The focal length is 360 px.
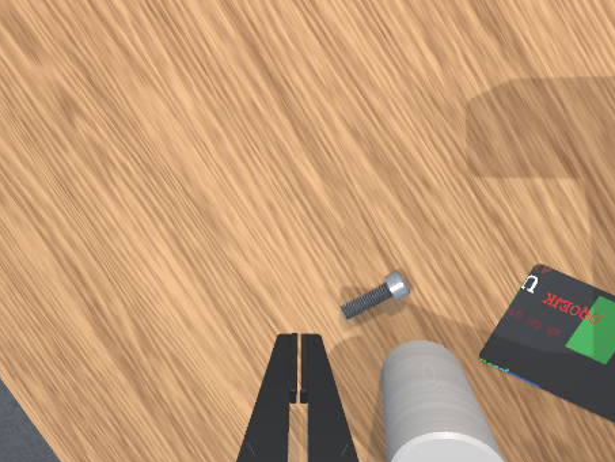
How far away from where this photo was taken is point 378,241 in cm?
17.2

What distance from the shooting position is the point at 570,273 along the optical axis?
161 mm

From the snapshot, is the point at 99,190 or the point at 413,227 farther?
the point at 99,190

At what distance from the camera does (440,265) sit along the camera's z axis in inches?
6.65

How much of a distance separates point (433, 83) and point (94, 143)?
0.562 feet

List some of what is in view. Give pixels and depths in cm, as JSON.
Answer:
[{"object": "cylinder", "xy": [436, 424], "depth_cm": 12.1}, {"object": "bolt", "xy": [378, 295], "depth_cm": 16.8}, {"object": "card", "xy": [577, 347], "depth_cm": 16.5}]

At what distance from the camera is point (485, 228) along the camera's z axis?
0.534 feet

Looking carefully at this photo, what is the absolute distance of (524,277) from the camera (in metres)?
0.164

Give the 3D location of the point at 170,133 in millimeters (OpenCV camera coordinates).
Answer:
(-69, -49, 178)

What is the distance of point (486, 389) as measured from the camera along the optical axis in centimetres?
17.7

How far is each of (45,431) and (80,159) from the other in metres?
0.181

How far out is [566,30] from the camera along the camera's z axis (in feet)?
0.469

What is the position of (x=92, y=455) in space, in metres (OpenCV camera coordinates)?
(-0.138, 0.145, 0.228)

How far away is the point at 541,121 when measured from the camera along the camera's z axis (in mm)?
151

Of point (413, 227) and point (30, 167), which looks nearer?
point (413, 227)

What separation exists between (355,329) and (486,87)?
0.126m

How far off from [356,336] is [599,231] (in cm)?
11.8
